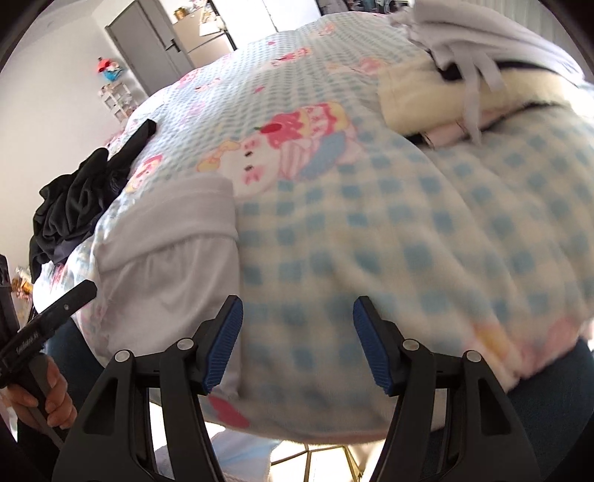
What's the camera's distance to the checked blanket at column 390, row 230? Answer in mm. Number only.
130
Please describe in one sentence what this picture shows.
A gripper with two black fingers and blue pads is positioned before a bed on which several items of clothing are lying, while a hand is visible at the left edge.
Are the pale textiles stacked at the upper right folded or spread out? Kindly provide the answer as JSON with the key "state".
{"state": "folded"}
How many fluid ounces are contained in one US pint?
One US pint contains 16 US fluid ounces.
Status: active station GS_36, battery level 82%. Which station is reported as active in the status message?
Station GS_36
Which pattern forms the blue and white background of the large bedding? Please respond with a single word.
Checked
